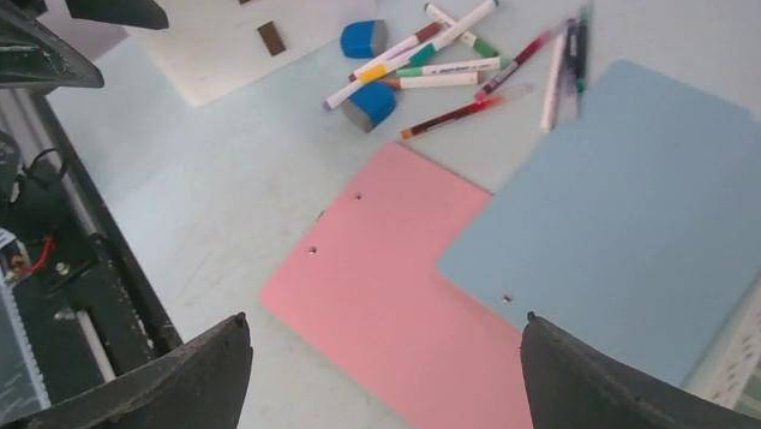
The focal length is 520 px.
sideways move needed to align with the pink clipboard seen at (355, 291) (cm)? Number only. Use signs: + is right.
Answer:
-3.1
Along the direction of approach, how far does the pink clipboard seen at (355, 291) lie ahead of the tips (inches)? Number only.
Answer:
8.3
